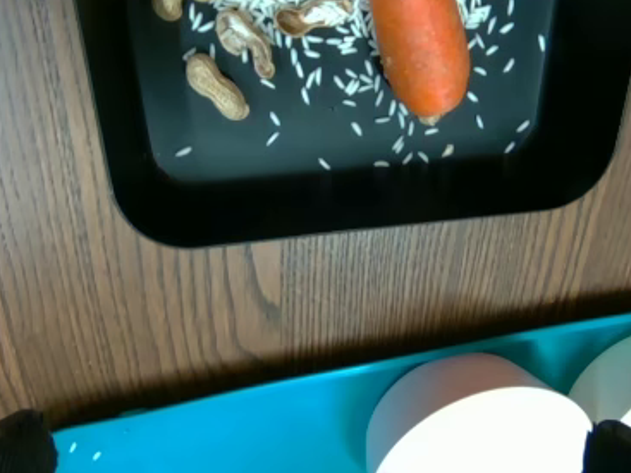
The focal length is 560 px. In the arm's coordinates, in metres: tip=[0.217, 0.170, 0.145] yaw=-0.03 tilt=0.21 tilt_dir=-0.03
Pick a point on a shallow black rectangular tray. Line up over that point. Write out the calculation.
Shallow black rectangular tray: at (255, 191)
Spot straight below the gripper: (241, 167)
Offset right in the picture ≈ 0.005 m
Offset up in the picture ≈ -0.009 m
Picture right, in the arm's axes = (cos(yaw), sin(yaw)) = (cos(-0.03), sin(-0.03)) = (1.000, -0.030)
Picture up, in the arm's axes = (-sin(yaw), cos(yaw)) = (0.030, 1.000)
Move = offset right · picture right + offset up · picture up = 0.005 · (1.000, -0.030) + (-0.009) · (0.030, 1.000) = (0.005, -0.009) m
Target = tip + move = (0.217, 0.170) + (0.005, -0.009) = (0.222, 0.161) m
Distance to move = √(0.005² + (-0.009)²) = 0.010 m
Lined up already (within 0.02 m)? 0.010 < 0.02, so yes
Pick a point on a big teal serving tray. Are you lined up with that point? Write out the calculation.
Big teal serving tray: at (227, 472)
Spot straight below the gripper: (241, 167)
Offset right in the picture ≈ -0.016 m
Offset up in the picture ≈ -0.171 m
Picture right, in the arm's axes = (cos(yaw), sin(yaw)) = (cos(-0.03), sin(-0.03)) = (1.000, -0.030)
Picture up, in the arm's axes = (-sin(yaw), cos(yaw)) = (0.030, 1.000)
Move = offset right · picture right + offset up · picture up = -0.016 · (1.000, -0.030) + (-0.171) · (0.030, 1.000) = (-0.021, -0.171) m
Target = tip + move = (0.217, 0.170) + (-0.021, -0.171) = (0.196, -0.001) m
Distance to move = √((-0.021)² + (-0.171)²) = 0.172 m
Lined up (within 0.02 m)? 0.172 ≥ 0.02, so no
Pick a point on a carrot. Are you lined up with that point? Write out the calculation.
Carrot: at (415, 9)
Spot straight below the gripper: (241, 167)
Offset right in the picture ≈ 0.059 m
Offset up in the picture ≈ 0.062 m
Picture right, in the arm's axes = (cos(yaw), sin(yaw)) = (cos(-0.03), sin(-0.03)) = (1.000, -0.030)
Picture up, in the arm's axes = (-sin(yaw), cos(yaw)) = (0.030, 1.000)
Move = offset right · picture right + offset up · picture up = 0.059 · (1.000, -0.030) + 0.062 · (0.030, 1.000) = (0.061, 0.060) m
Target = tip + move = (0.217, 0.170) + (0.061, 0.060) = (0.278, 0.230) m
Distance to move = √(0.061² + 0.060²) = 0.086 m
Lined up (within 0.02 m)? 0.086 ≥ 0.02, so no
